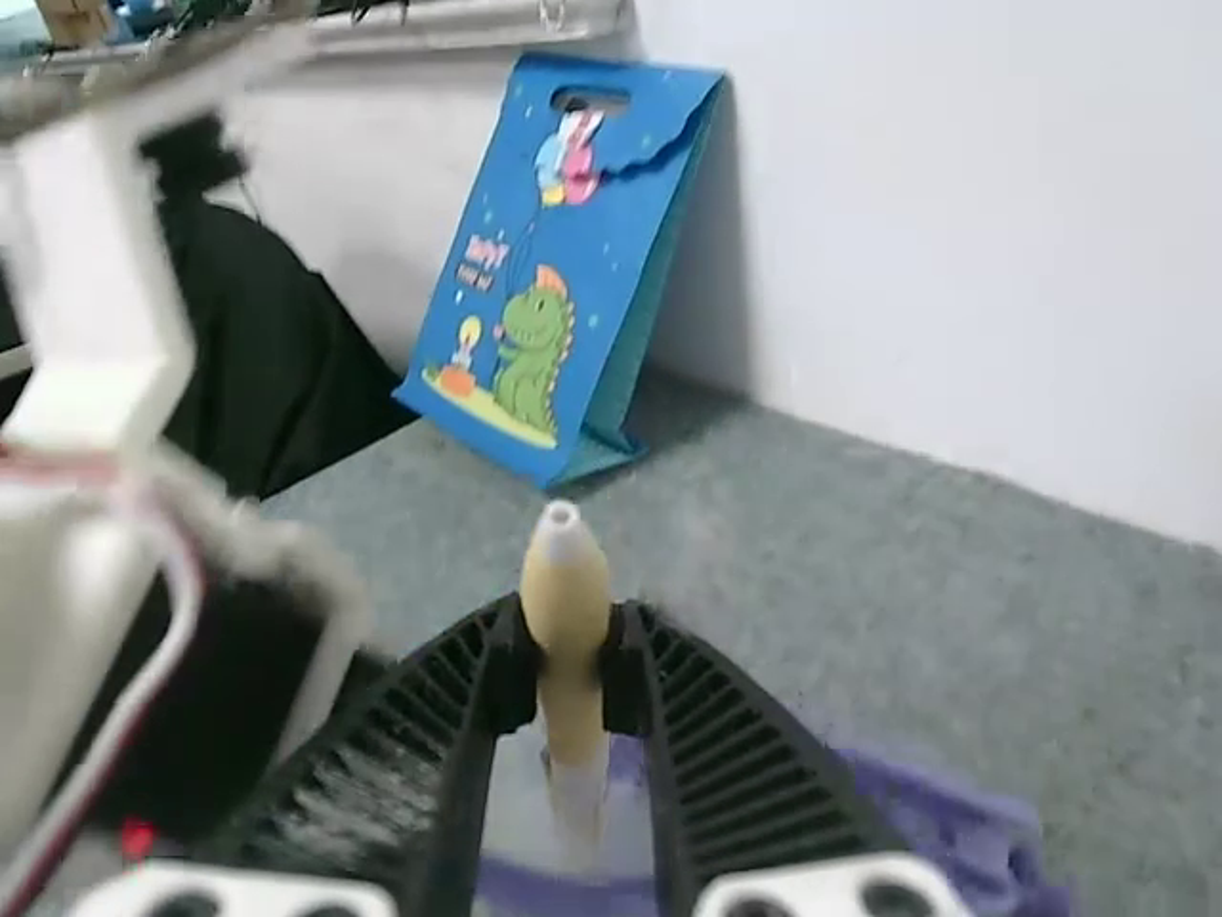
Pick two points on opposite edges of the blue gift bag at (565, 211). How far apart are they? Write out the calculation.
Actual span: about 29.1 cm
Edge pixels: (507, 467), (600, 61)
Apparent span = sqrt((600 - 507)^2 + (467 - 61)^2) = 417 px
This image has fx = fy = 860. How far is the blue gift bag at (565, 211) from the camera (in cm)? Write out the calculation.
Depth = focal length * actual span / apparent span = 860 * 29.1 / 417 = 60.0 cm
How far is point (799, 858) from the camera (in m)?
0.08
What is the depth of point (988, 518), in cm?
46.3
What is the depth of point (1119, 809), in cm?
31.6
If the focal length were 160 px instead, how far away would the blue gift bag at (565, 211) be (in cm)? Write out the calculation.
Depth = focal length * actual span / apparent span = 160 * 29.1 / 417 = 11.2 cm
